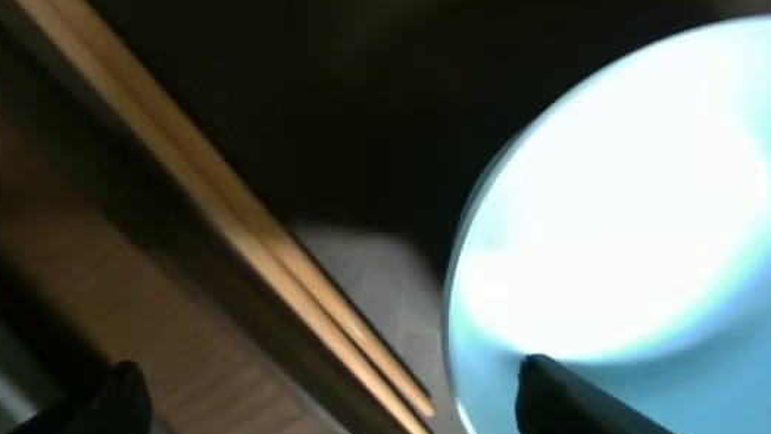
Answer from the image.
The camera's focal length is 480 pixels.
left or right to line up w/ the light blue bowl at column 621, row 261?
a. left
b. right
b. right
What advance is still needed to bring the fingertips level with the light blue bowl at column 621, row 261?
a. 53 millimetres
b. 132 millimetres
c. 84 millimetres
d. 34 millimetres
a. 53 millimetres
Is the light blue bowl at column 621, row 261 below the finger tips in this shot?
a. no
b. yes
a. no
